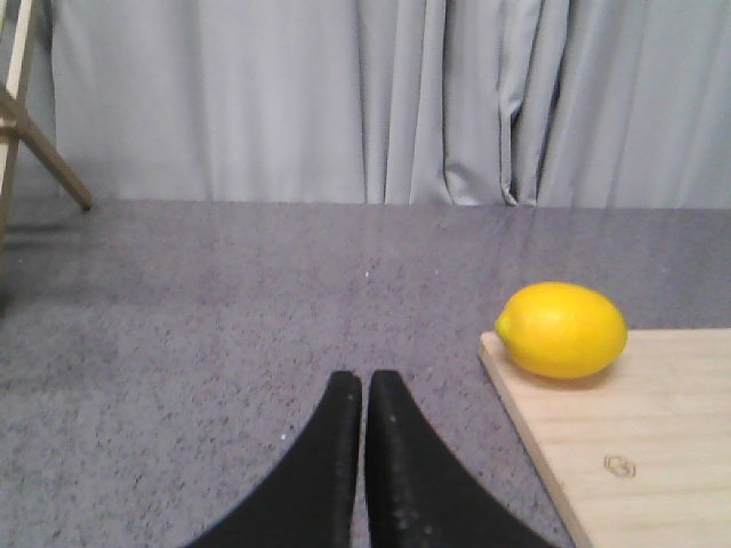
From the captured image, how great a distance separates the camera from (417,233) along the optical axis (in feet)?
2.163

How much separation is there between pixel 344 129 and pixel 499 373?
40.2cm

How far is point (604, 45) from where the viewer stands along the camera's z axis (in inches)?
27.18

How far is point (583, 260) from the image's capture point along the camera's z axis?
61.7 cm

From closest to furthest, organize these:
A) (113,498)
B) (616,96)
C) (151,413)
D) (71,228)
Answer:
(113,498)
(151,413)
(71,228)
(616,96)

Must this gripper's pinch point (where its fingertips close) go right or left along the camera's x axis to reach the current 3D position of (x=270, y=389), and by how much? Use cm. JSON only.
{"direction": "left", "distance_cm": 6.7}

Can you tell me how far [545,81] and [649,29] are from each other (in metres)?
0.168

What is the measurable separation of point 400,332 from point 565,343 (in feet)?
0.485

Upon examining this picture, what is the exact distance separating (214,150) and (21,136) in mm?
245

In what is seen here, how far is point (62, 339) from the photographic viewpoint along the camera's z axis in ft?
1.439

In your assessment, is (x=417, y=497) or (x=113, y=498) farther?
(x=113, y=498)

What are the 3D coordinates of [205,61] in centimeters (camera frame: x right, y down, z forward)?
(-19.1, -22.5, 67.1)

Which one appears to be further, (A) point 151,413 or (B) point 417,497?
(A) point 151,413

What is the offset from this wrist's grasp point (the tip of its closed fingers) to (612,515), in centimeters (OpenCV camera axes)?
(12.8, 10.3, 17.7)

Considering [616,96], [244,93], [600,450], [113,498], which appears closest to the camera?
[113,498]

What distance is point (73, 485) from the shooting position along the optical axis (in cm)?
31.7

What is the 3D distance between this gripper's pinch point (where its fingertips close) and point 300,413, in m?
0.275

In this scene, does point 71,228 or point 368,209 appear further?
point 368,209

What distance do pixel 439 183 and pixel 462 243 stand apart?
0.133 meters

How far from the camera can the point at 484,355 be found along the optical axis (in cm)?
42.8

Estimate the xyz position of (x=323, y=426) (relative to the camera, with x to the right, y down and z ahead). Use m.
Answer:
(-0.006, 0.027, 0.085)

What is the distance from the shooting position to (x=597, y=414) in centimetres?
36.3

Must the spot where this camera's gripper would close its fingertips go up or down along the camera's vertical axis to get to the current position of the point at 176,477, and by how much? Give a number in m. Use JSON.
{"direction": "down", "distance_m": 0.097}

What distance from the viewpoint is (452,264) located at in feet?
1.940

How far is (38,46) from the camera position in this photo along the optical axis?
2.023 ft

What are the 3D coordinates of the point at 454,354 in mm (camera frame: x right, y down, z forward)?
(69, 82, 446)

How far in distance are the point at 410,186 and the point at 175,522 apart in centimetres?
52.0
